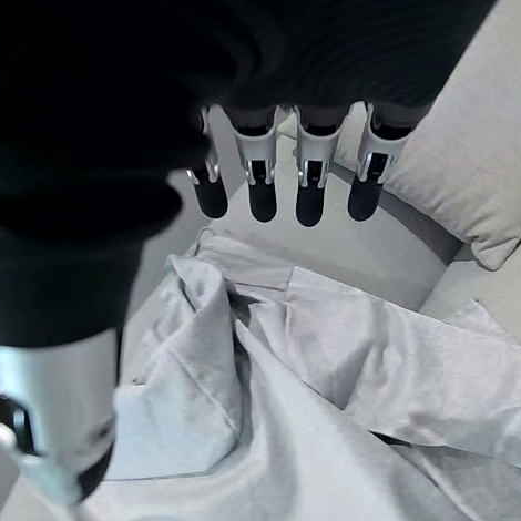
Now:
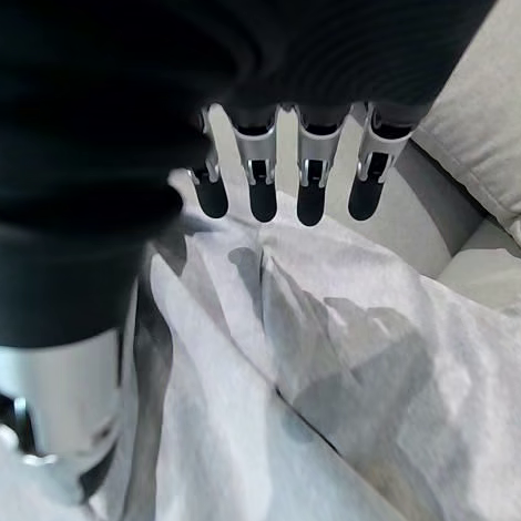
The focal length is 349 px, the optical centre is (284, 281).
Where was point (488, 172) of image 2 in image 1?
[443, 213]
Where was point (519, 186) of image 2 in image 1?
[465, 221]
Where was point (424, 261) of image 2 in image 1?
[421, 271]
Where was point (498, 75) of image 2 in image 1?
[433, 151]
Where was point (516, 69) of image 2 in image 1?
[445, 145]
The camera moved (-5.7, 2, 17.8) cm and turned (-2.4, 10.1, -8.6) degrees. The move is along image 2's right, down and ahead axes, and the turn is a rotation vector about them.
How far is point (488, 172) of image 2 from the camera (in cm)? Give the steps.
Same point in image 1: (443, 213)
Lens distortion: small
Without the rotation = (443, 213) rotated by (2.4, -10.1, 8.6) degrees = (383, 221)
Parallax in x = 383 - 488 = -105 px
Pixels from centre = 383 - 284 = 99 px
Depth = (focal length * move right - pixels from centre * move ahead) / parallax = (349 * (-5.7) - 99 * 17.8) / (-105) = (-1989.3 - 1762.2) / (-105) = -3751.5 / (-105) = 35.7 cm
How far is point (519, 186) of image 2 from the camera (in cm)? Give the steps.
Same point in image 1: (465, 221)
Lens distortion: small
Without the rotation = (465, 221) rotated by (2.4, -10.1, 8.6) degrees = (401, 232)
Parallax in x = 401 - 519 = -118 px
Pixels from centre = 401 - 284 = 117 px
Depth = (focal length * move right - pixels from centre * move ahead) / parallax = (349 * (-5.7) - 117 * 17.8) / (-118) = (-1989.3 - 2082.6) / (-118) = -4071.9 / (-118) = 34.5 cm
